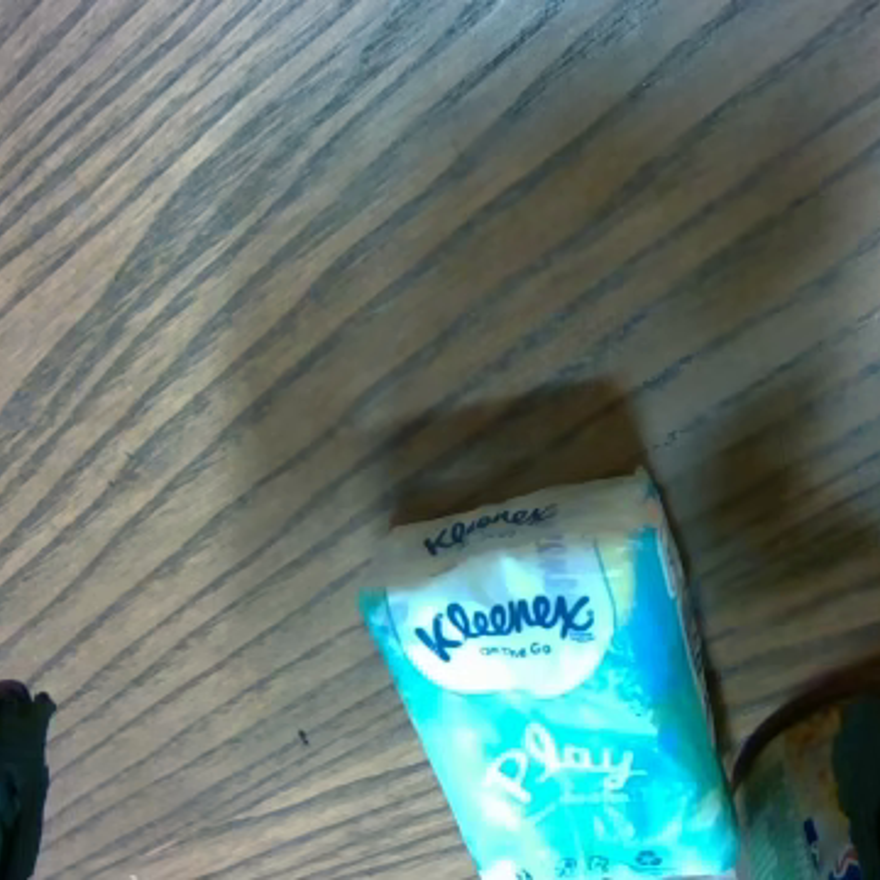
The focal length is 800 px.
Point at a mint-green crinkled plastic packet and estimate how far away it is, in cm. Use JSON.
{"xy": [524, 600], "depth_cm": 12.8}
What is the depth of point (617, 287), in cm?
13.3
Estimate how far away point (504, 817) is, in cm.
14.4
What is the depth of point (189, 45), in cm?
12.9
